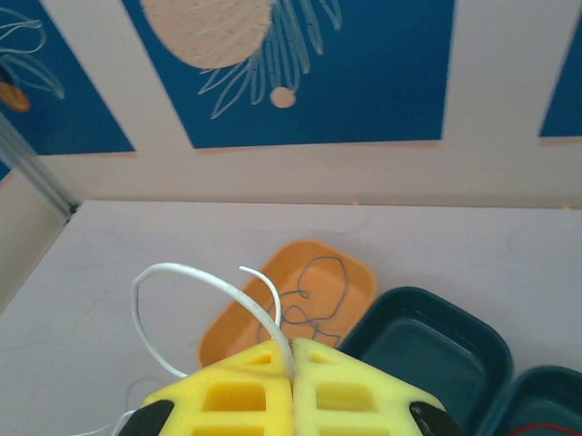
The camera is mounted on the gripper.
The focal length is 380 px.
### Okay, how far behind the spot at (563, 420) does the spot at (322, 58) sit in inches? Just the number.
3.9

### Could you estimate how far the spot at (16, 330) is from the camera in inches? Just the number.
25.7

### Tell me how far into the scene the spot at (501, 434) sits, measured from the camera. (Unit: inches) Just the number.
16.1

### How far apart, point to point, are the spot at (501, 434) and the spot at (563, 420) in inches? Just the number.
2.6

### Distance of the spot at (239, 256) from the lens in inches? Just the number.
26.1

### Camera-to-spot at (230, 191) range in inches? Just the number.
29.4

